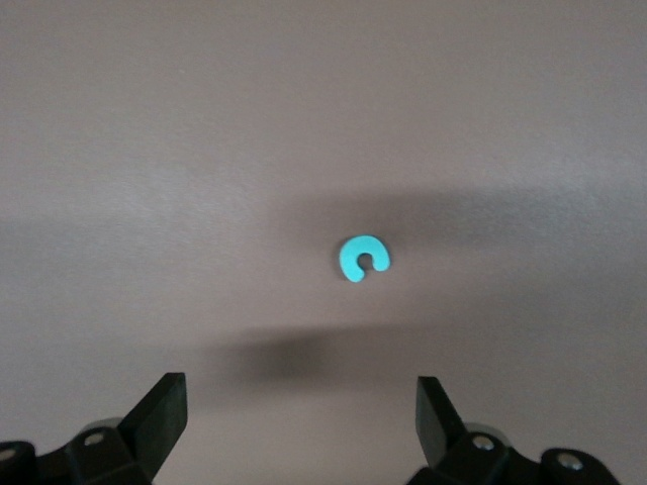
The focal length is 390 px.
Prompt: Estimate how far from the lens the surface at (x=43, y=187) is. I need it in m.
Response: Estimated at 0.205 meters.

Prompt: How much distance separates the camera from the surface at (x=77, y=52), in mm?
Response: It's 200 millimeters away.

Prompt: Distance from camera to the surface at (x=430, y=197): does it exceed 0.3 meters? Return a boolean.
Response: False

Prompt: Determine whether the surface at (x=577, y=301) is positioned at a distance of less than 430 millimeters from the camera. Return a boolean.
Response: True

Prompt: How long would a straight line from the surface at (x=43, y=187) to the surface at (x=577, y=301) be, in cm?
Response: About 29.3 centimeters apart.

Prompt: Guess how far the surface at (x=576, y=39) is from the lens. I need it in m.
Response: I'd estimate 0.203 meters.

